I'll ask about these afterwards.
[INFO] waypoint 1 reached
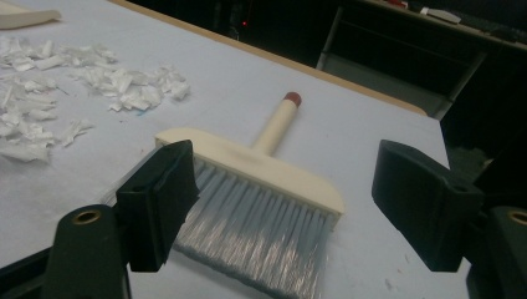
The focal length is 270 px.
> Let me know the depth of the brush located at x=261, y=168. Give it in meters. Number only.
0.211
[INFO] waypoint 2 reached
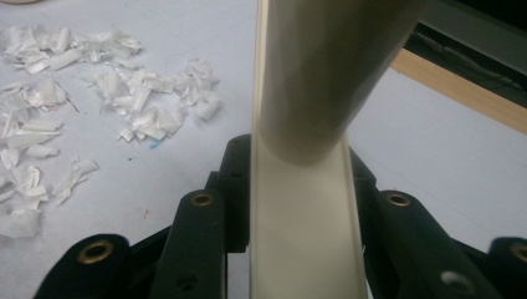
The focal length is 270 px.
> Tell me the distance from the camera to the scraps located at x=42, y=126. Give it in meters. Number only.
0.219
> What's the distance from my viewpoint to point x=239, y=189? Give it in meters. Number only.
0.080
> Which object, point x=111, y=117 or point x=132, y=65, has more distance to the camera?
point x=132, y=65
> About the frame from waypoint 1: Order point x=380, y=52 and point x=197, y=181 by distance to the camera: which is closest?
point x=197, y=181
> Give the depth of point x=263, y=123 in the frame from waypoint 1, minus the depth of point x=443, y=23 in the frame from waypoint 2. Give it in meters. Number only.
-1.020
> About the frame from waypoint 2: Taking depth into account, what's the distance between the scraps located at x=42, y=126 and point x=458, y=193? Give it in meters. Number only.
0.358
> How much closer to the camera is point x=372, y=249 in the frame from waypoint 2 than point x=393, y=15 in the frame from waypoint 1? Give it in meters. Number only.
0.970
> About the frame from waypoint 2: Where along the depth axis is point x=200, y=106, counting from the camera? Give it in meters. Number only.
0.256
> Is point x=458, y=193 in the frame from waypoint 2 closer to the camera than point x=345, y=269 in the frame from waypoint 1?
nope
